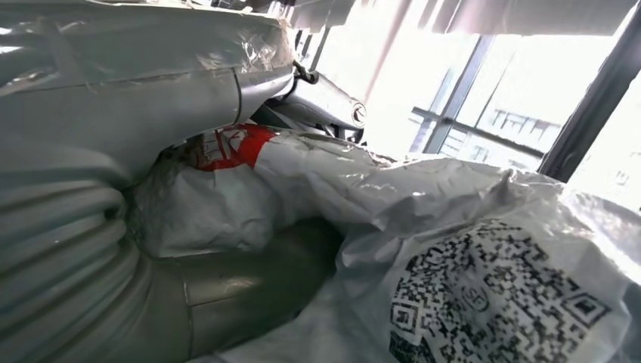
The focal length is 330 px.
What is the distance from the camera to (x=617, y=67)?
214.4cm

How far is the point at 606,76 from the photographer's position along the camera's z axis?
2178 millimetres
